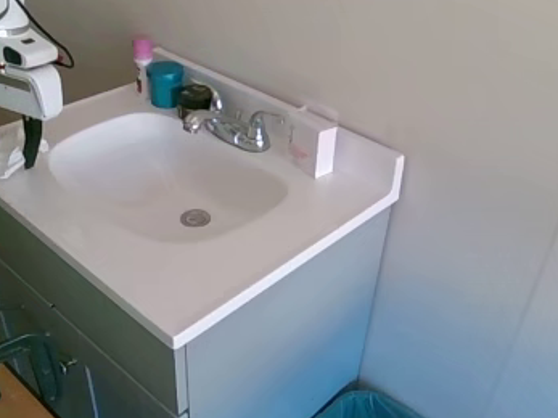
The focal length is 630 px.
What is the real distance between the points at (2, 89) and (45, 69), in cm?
8.3
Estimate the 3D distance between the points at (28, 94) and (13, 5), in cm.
12.3
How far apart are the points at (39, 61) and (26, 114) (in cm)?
9.4
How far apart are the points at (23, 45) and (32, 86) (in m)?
0.057
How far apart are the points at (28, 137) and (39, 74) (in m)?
0.114
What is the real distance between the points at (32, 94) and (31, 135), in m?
0.079
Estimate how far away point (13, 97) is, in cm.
94.2
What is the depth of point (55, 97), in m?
0.936
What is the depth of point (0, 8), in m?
0.838
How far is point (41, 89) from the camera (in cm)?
90.8
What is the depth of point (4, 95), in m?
0.949
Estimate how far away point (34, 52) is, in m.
0.895
